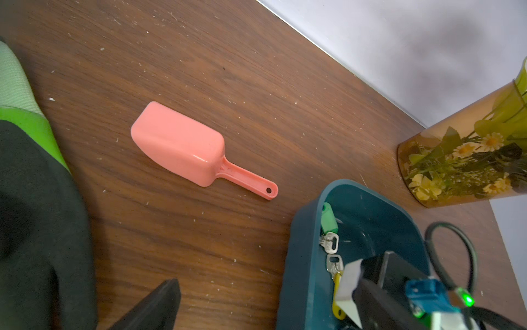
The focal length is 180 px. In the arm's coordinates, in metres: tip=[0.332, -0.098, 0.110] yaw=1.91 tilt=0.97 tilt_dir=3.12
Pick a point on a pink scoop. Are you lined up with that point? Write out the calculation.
Pink scoop: at (180, 143)
Spot straight below the gripper: (216, 275)
Offset right in the image ≈ -0.052 m
Offset up in the image ≈ 0.100 m
Image right, in the arm's axes = (cos(yaw), sin(yaw)) = (cos(1.91), sin(1.91)) = (-0.333, 0.943)
Image up, in the arm's axes = (-sin(yaw), cos(yaw)) = (-0.943, -0.333)
Move = offset right · image right + offset up · image up = -0.052 · (-0.333, 0.943) + 0.100 · (-0.943, -0.333) = (-0.077, -0.082) m
Target = tip + move = (0.332, -0.098) + (-0.077, -0.082) = (0.255, -0.180) m
Length of the move = √((-0.077)² + (-0.082)²) = 0.112 m
Lined up (within 0.02 m)? 0.112 ≥ 0.02, so no
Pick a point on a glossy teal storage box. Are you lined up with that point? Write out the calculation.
Glossy teal storage box: at (377, 228)
Spot straight below the gripper: (216, 275)
Offset right in the image ≈ 0.203 m
Offset up in the image ≈ 0.049 m
Image right, in the arm's axes = (cos(yaw), sin(yaw)) = (cos(1.91), sin(1.91)) = (-0.333, 0.943)
Image up, in the arm's axes = (-sin(yaw), cos(yaw)) = (-0.943, -0.333)
Move = offset right · image right + offset up · image up = 0.203 · (-0.333, 0.943) + 0.049 · (-0.943, -0.333) = (-0.114, 0.175) m
Target = tip + move = (0.332, -0.098) + (-0.114, 0.175) = (0.218, 0.077) m
Length of the move = √((-0.114)² + 0.175²) = 0.209 m
Lined up (within 0.02 m)? 0.209 ≥ 0.02, so no
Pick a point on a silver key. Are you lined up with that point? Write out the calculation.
Silver key: at (326, 239)
Spot straight below the gripper: (216, 275)
Offset right in the image ≈ 0.131 m
Offset up in the image ≈ 0.034 m
Image right, in the arm's axes = (cos(yaw), sin(yaw)) = (cos(1.91), sin(1.91)) = (-0.333, 0.943)
Image up, in the arm's axes = (-sin(yaw), cos(yaw)) = (-0.943, -0.333)
Move = offset right · image right + offset up · image up = 0.131 · (-0.333, 0.943) + 0.034 · (-0.943, -0.333) = (-0.076, 0.112) m
Target = tip + move = (0.332, -0.098) + (-0.076, 0.112) = (0.256, 0.014) m
Length of the move = √((-0.076)² + 0.112²) = 0.135 m
Lined up (within 0.02 m)? 0.135 ≥ 0.02, so no
